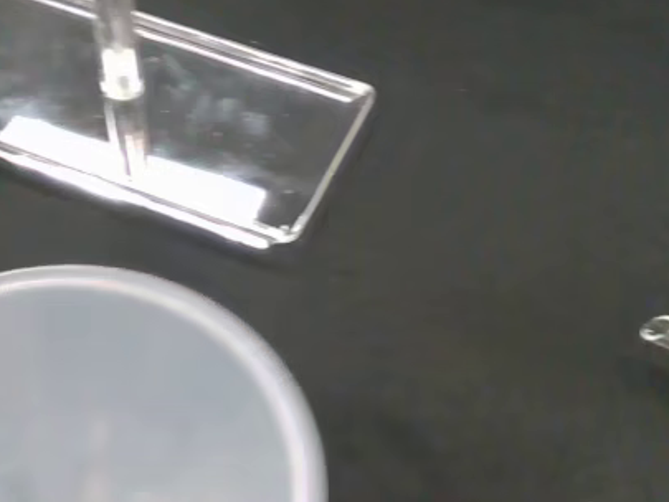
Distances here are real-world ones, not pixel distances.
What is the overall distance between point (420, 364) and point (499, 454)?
0.043 meters

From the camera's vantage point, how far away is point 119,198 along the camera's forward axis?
0.402 metres

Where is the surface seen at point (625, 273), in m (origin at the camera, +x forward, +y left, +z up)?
(0.395, -0.113, -0.009)

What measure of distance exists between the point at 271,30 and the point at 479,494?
239 millimetres

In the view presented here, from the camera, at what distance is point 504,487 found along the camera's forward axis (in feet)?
1.110

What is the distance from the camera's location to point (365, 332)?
37.2 cm

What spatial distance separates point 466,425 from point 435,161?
0.124 m

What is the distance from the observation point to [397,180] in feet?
1.371

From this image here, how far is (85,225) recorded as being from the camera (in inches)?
15.53

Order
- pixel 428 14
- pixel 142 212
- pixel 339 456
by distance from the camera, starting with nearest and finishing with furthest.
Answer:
1. pixel 339 456
2. pixel 142 212
3. pixel 428 14

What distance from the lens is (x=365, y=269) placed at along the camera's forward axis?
1.277ft

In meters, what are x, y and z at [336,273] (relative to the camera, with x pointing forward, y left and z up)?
(0.387, -0.001, -0.009)

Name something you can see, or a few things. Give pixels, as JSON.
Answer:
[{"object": "funnel", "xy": [50, 454]}]

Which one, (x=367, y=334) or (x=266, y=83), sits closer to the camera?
(x=367, y=334)

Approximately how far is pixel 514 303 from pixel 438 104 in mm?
107

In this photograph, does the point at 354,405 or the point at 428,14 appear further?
the point at 428,14

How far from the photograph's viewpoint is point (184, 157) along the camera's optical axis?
417mm

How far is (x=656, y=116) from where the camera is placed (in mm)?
449
